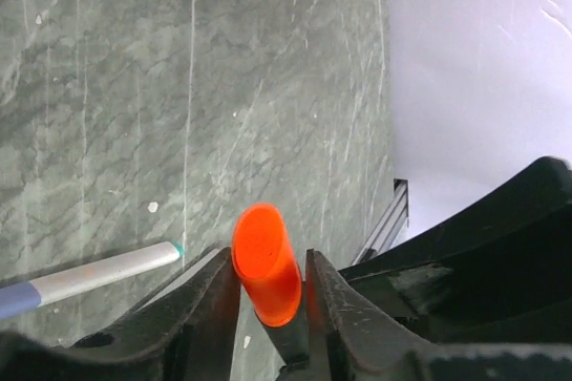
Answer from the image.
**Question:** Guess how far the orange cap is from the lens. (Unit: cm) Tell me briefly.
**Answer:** The camera is 13.1 cm from the orange cap.

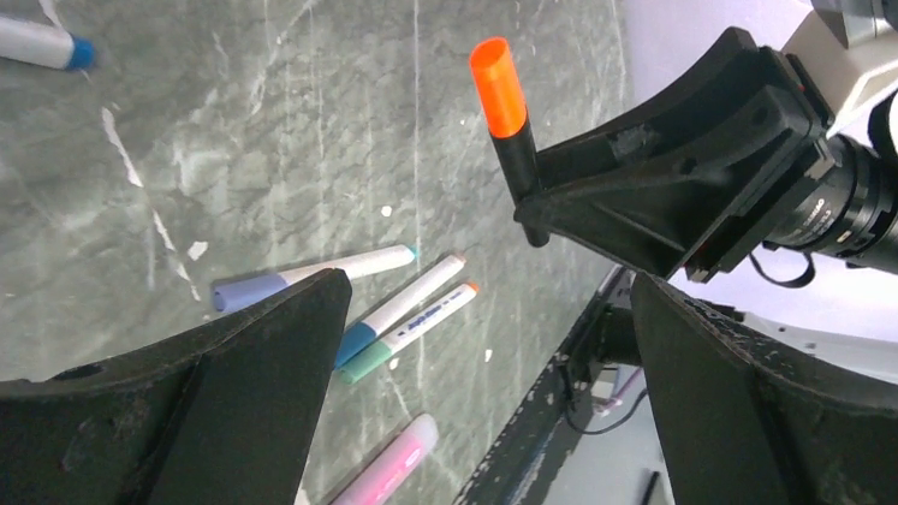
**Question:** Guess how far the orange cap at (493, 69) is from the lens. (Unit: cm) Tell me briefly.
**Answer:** The camera is 20.2 cm from the orange cap at (493, 69).

